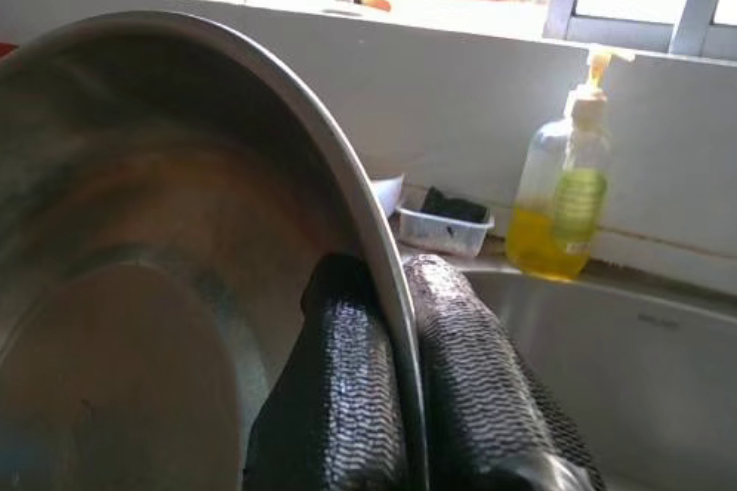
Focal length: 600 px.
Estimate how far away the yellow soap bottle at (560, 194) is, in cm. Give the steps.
True size ≈ 19.5 cm
Endpoints: (540, 276), (598, 46)
Size in pixels = sqrt((598 - 540)^2 + (276 - 46)^2) = 237 px
Distance from the camera = focal length * true size / size in pixels = 600 * 19.5 / 237 = 49.4 cm
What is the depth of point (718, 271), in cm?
52.2
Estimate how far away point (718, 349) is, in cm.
47.8
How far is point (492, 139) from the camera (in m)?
0.57
